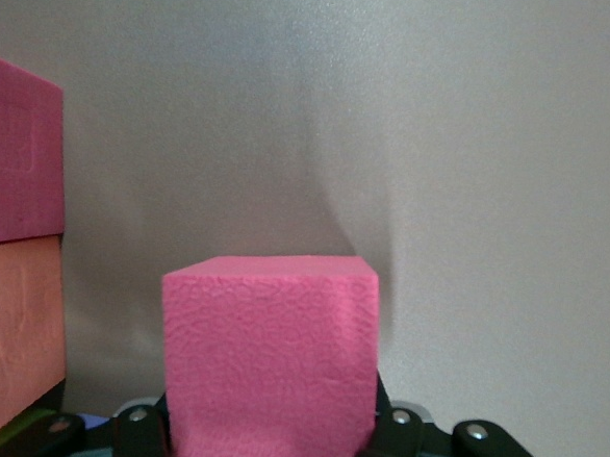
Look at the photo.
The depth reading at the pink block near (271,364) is 10 cm.
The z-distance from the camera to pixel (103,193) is 17 cm.
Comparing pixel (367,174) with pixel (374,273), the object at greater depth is pixel (367,174).
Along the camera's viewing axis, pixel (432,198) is 17 cm out.
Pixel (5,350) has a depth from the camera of 14 cm.
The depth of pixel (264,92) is 17 cm.
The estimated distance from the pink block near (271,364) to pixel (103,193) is 11 cm.
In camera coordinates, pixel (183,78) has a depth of 17 cm.
